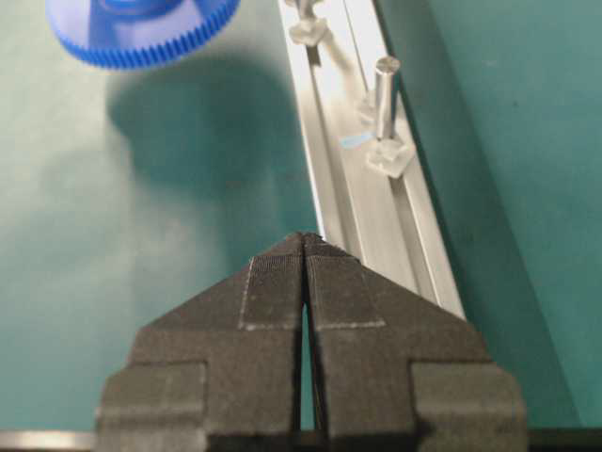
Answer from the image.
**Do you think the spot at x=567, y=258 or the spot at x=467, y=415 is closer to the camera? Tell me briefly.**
Pretty sure it's the spot at x=467, y=415.

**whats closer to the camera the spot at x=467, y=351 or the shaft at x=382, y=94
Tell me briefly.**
the spot at x=467, y=351

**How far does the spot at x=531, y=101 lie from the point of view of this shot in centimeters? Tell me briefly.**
It's 37.1 cm away.

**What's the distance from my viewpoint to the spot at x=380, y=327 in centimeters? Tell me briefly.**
Around 9.5 cm.

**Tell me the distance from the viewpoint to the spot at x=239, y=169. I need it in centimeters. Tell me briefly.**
I'd say 37.0 cm.

